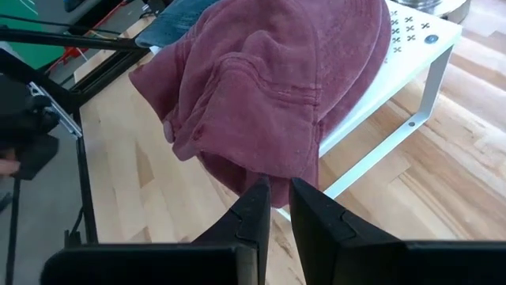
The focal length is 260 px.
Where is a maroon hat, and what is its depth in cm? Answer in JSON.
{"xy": [269, 87], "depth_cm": 15.0}
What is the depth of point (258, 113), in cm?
13.2
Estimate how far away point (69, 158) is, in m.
0.560
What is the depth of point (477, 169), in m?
0.272
